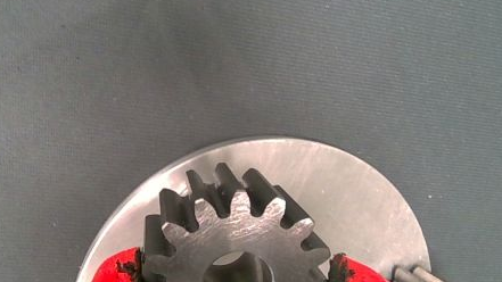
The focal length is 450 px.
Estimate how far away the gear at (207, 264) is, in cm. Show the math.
Physical span ≈ 3.9 cm
Endpoints: (145, 262), (319, 269)
Span in the image = √((319 − 145)² + (269 − 262)²) = 174 px
Distance from the camera = focal length × physical span / span in the image = 450 × 3.9 / 174 = 10.1 cm
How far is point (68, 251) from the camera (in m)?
0.15
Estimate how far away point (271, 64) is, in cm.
15.1
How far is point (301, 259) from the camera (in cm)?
9.5
